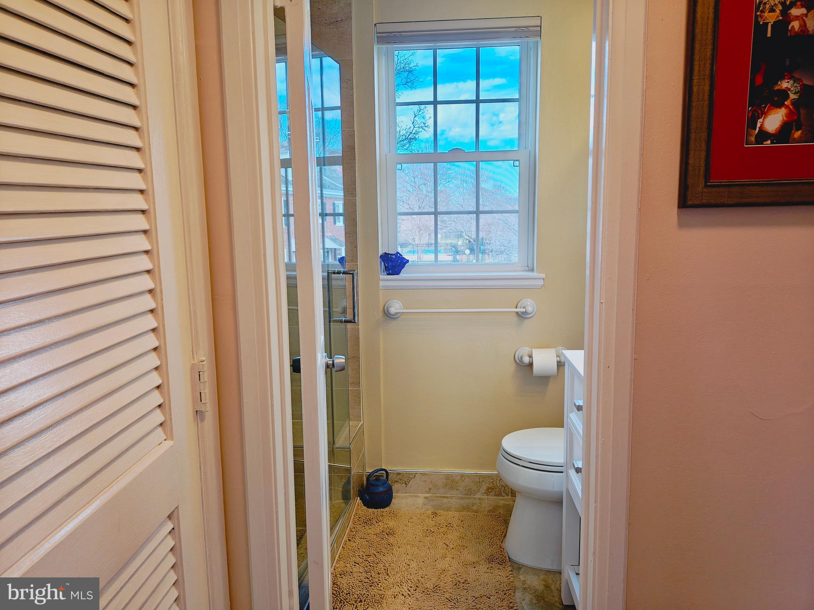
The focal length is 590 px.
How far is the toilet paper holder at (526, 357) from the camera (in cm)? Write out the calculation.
Opposite edges: (513, 356), (561, 355)
Actual size ≈ 21.6 cm
Size in the image = √((561 − 513)² + (356 − 355)²) = 48 px
Distance = focal length × actual size / size in the image = 590 × 21.6 / 48 = 265.5 cm
